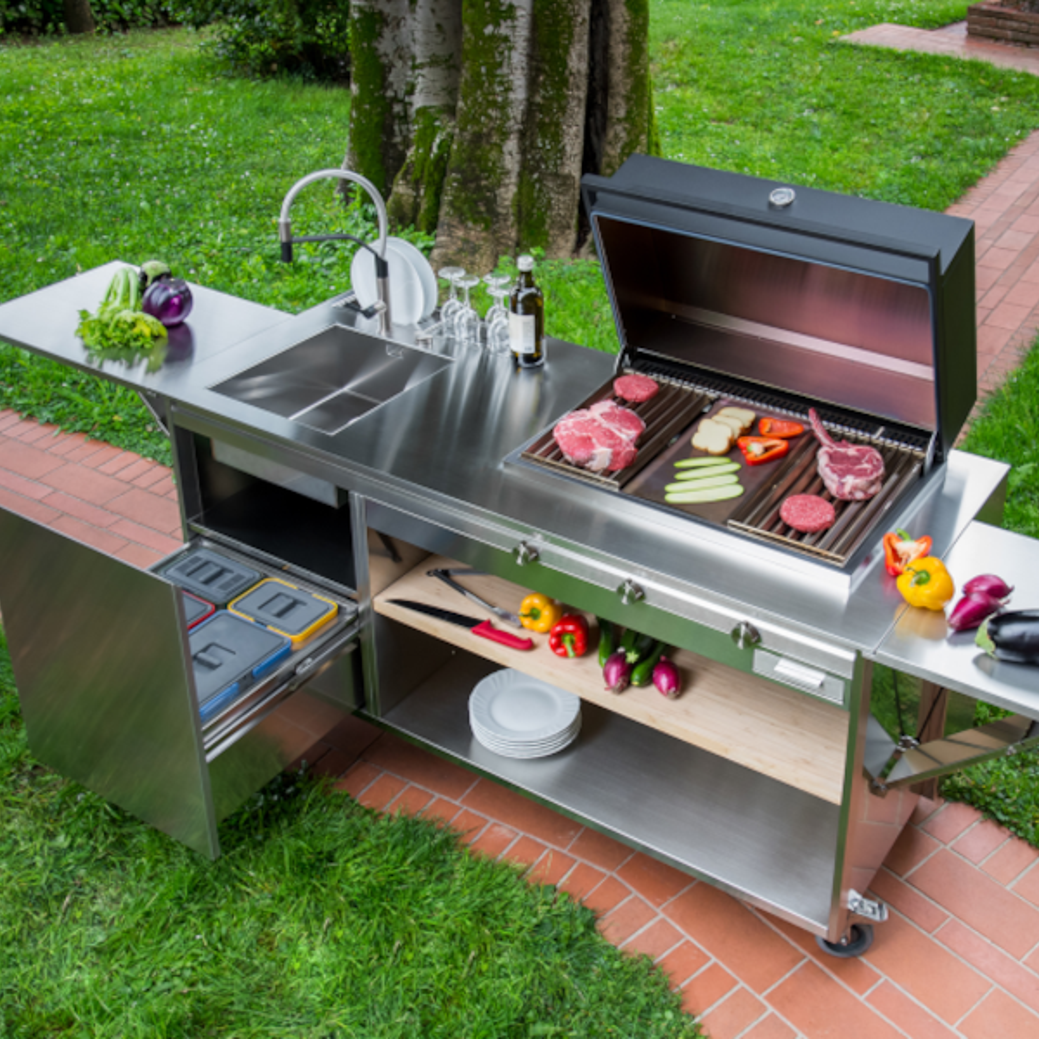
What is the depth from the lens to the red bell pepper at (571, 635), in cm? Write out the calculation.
Opposite edges: (568, 613), (568, 657)
Real size parallel to the image plane ~ 12.2 cm
Size in the image = 657 - 613 = 44 px
Focal length ~ 1180 px
Distance from the camera = focal length * real size / size in the image = 1180 * 12.2 / 44 = 327.2 cm
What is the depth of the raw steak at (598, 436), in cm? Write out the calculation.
Opposite edges: (552, 432), (642, 432)
Real size parallel to the image plane ~ 23.0 cm
Size in the image = 642 - 552 = 90 px
Distance from the camera = focal length * real size / size in the image = 1180 * 23.0 / 90 = 301.6 cm
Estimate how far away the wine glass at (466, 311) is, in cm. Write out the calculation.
Opposite edges: (468, 275), (466, 343)
Real size parallel to the image plane ~ 21.0 cm
Size in the image = sqrt((468 - 466)**2 + (343 - 275)**2) = 68 px
Distance from the camera = focal length * real size / size in the image = 1180 * 21.0 / 68 = 364.4 cm
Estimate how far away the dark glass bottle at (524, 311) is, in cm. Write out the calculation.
Opposite edges: (525, 254), (527, 366)
Real size parallel to the image plane ~ 32.6 cm
Size in the image = sqrt((527 - 525)**2 + (366 - 254)**2) = 112 px
Distance from the camera = focal length * real size / size in the image = 1180 * 32.6 / 112 = 343.5 cm
